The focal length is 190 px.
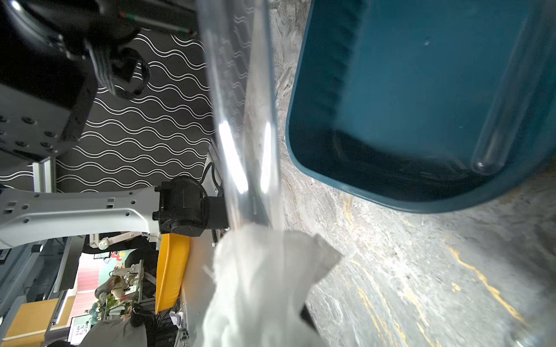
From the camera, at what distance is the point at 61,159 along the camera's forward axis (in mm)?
511

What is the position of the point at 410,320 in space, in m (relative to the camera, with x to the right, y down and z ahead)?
(0.109, 0.109, 0.150)

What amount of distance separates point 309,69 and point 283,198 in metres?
0.171

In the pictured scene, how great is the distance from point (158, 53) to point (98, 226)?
413mm

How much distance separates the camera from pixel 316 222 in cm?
23.9

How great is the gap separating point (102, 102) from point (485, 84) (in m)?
0.682

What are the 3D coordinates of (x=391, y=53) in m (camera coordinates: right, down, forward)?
(0.114, -0.102, 0.181)

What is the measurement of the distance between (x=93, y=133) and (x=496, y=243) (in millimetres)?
734

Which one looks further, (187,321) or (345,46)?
(187,321)

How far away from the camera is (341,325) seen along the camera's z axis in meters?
0.197

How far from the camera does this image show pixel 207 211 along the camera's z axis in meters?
0.383

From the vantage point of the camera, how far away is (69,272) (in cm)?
71.0

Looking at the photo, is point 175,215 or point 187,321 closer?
point 175,215

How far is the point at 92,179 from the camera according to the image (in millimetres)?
564

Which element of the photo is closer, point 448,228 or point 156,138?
point 448,228

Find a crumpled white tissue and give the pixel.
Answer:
[264, 285]

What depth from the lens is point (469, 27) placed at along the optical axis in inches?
5.40

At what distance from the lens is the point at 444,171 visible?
0.142m
